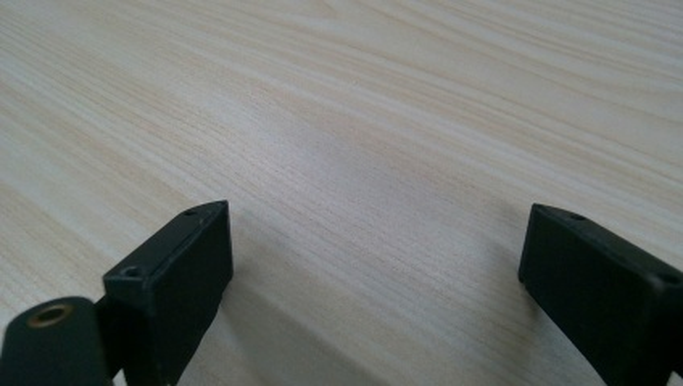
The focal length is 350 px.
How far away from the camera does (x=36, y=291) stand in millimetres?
101

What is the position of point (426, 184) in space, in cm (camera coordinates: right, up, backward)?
(2.9, 0.3, -11.9)

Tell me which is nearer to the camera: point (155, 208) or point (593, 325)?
point (593, 325)

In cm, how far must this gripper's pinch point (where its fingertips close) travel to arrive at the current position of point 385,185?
1.2

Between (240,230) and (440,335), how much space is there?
6.7cm

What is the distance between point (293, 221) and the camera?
0.112 meters

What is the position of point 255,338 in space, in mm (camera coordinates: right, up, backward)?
(-24, -40, -97)

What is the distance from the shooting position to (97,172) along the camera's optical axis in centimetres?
12.0

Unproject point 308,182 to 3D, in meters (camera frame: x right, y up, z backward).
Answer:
(-0.011, 0.003, -0.119)

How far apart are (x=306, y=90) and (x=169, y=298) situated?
0.327ft

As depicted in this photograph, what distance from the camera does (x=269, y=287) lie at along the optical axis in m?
0.103

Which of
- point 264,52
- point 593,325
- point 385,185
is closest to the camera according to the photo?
point 593,325

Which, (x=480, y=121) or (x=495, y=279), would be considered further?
(x=480, y=121)

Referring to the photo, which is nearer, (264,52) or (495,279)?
(495,279)

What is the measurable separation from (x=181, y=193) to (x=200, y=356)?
0.170 feet

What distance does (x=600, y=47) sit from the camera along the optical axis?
0.149 metres

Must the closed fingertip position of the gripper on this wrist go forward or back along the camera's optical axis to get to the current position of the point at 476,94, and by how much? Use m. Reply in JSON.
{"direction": "forward", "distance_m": 0.025}

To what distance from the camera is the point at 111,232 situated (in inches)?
4.33

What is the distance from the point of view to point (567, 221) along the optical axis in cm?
7.4

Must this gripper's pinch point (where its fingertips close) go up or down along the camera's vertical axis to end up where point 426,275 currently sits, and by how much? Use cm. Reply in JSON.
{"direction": "down", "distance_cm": 1.8}

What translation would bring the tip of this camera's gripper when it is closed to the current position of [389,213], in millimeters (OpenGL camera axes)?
(7, 0, -2)

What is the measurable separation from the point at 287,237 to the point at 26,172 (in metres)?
0.095

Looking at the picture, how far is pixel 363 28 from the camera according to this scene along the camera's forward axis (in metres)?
0.154

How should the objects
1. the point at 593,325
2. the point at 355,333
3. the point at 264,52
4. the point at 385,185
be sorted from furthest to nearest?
the point at 264,52
the point at 385,185
the point at 355,333
the point at 593,325

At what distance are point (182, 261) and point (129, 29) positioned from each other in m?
0.142

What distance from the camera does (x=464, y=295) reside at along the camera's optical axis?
10.2 centimetres

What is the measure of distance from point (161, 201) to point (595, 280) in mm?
119
